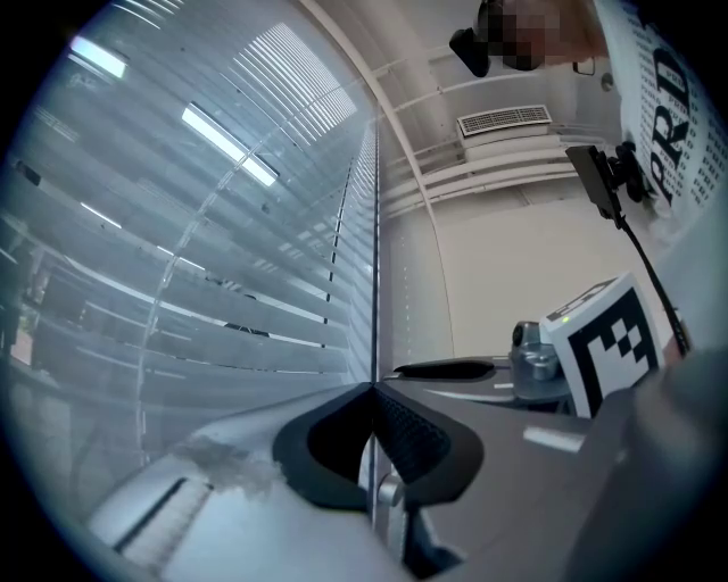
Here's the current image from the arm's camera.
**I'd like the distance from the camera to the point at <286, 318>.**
4.3 in

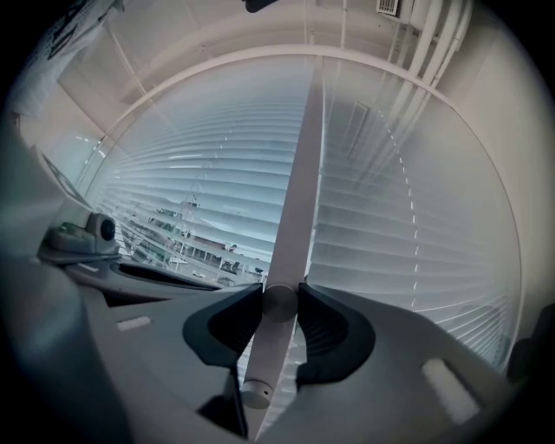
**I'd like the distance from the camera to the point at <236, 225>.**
6.6 in

